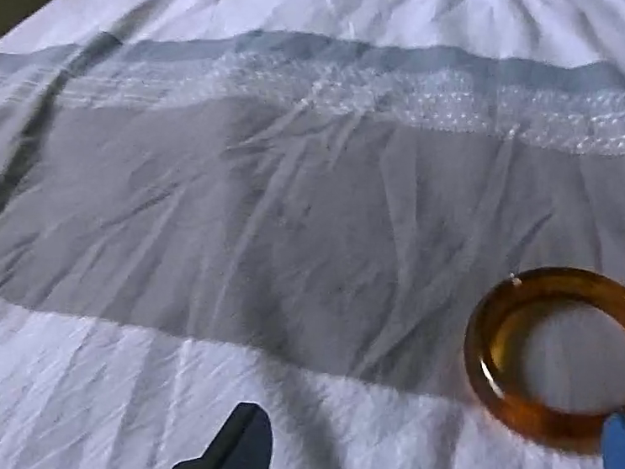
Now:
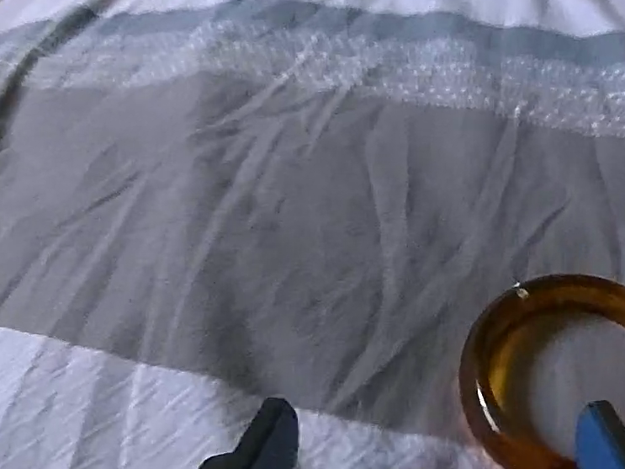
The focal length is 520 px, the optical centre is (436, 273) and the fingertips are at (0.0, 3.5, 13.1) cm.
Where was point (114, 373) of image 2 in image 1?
[162, 348]
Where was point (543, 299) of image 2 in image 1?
[534, 288]
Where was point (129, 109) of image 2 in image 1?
[161, 128]
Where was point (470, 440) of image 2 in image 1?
[474, 401]
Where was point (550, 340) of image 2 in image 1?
[541, 322]
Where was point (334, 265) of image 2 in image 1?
[356, 259]
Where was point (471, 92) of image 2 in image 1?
[470, 117]
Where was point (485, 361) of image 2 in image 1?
[486, 338]
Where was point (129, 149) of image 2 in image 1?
[168, 161]
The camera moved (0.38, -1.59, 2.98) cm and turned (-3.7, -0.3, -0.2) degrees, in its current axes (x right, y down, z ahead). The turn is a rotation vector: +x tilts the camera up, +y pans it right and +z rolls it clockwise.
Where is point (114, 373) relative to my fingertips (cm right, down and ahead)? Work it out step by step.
Match in image 1: (162, 348)
Lens distortion: too large to triangulate
Estimated depth ≈ 13.9 cm
Right of the camera ≈ -10.2 cm
Down from the camera ≈ 3.2 cm
From the fingertips = (right, down, depth) - fingertips = (-10.2, 3.2, 13.9) - (0.0, 3.5, 13.1) = (-10.2, -0.3, 0.8) cm
Is that point where the fingertips would close? no
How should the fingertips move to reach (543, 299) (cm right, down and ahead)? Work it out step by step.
Match in image 1: (534, 288)
Lens distortion: small
Without the rotation = (534, 288) rotated by (3.7, 0.3, 0.2) degrees = (537, 255)
Disparity in y = 255 - 299 = -44 px
Pixels from centre = 255 - 273 = -18 px
Depth = (focal length * move down - pixels from centre * move ahead) / disparity = (520 * (-1.59) - (-18) * 2.98) / (-44) = (-826.8 - (-53.64)) / (-44) = -773.16 / (-44) = 17.6 cm
Right of the camera = (x - centre x) * depth / focal length = (543 - 436) * 17.6 / 520 = 3.6 cm
Down from the camera = (y - centre y) * depth / focal length = (299 - 273) * 17.6 / 520 = 0.9 cm
From the fingertips = (right, down, depth) - fingertips = (3.6, 0.9, 17.6) - (0.0, 3.5, 13.1) = (3.6, -2.6, 4.5) cm
Is that point where the fingertips would close? no
